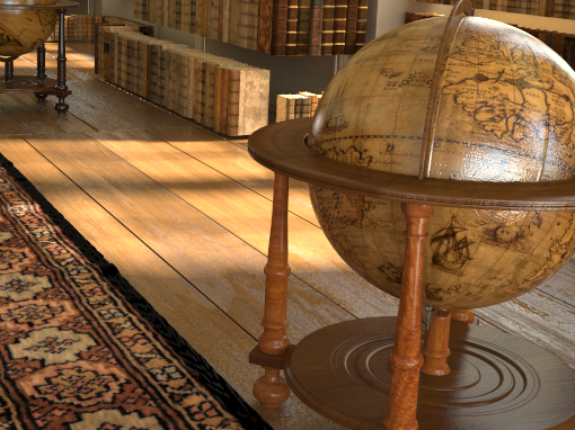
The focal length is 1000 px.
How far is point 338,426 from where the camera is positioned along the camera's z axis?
11.3ft

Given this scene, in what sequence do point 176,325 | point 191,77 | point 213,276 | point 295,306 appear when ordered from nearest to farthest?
point 176,325, point 295,306, point 213,276, point 191,77

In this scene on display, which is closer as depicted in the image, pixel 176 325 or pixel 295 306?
pixel 176 325

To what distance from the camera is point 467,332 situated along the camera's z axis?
3664 millimetres

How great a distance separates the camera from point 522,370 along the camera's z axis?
3366mm

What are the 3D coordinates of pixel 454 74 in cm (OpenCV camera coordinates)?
(46, -39, 276)

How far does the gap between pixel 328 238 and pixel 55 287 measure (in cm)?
185

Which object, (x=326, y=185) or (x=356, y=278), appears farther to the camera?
(x=356, y=278)

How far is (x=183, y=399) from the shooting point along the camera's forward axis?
349 cm

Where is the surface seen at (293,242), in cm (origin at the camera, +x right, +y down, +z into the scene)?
(3, 15, 546)

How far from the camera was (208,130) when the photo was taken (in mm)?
8481

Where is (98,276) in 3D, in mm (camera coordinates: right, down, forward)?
(-886, 288, 4666)

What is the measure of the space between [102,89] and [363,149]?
26.2ft

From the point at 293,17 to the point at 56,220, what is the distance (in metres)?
3.18

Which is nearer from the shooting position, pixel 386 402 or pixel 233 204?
pixel 386 402

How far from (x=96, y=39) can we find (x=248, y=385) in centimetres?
816

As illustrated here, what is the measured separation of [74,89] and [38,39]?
1574 millimetres

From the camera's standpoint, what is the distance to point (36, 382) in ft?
11.7

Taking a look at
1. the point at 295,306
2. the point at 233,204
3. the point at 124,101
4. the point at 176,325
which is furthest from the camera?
the point at 124,101

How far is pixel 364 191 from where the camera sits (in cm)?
261

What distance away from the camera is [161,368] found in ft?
12.2

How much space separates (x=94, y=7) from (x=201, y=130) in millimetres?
7885

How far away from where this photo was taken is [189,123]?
8749mm
